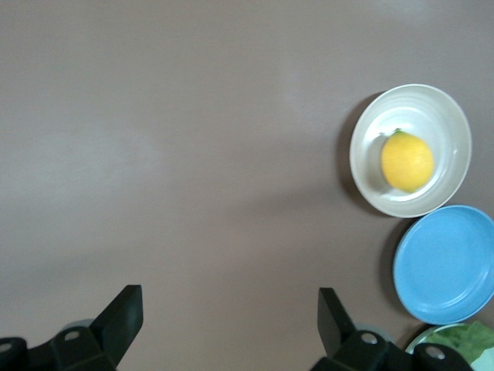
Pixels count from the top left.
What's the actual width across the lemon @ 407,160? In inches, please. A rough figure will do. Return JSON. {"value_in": 3}
